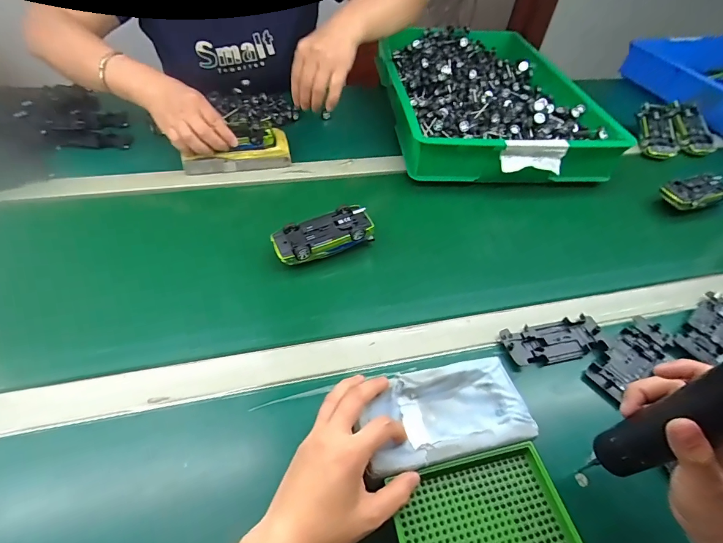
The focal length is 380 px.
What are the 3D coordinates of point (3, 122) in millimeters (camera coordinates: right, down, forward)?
(-552, -229, 581)

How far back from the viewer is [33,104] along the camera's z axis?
620 mm

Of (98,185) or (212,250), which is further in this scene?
(212,250)

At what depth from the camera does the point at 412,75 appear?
29.49 inches

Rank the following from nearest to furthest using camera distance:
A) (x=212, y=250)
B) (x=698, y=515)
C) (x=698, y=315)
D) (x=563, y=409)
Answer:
1. (x=698, y=515)
2. (x=563, y=409)
3. (x=698, y=315)
4. (x=212, y=250)

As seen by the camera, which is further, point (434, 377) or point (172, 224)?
point (172, 224)

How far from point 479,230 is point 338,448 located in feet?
1.64

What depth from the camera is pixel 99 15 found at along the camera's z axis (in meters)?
0.61

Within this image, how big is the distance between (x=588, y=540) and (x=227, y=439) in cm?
32.4

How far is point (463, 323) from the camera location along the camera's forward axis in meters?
0.45

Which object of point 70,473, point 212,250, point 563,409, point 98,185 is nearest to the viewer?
point 70,473

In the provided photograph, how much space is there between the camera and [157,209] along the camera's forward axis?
619mm

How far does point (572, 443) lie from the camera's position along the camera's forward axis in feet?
1.22

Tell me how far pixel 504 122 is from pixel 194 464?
673 millimetres

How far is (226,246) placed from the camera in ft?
2.22

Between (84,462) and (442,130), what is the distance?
629mm

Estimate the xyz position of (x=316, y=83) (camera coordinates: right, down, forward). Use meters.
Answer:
(-0.065, -0.274, 0.551)

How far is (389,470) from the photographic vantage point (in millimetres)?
307

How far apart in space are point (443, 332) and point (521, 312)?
0.10m

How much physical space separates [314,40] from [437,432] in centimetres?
52.3

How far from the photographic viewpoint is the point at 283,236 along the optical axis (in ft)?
1.58

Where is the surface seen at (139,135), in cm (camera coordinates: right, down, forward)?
(-38.1, -23.3, 64.9)

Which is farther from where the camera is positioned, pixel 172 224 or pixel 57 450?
pixel 172 224
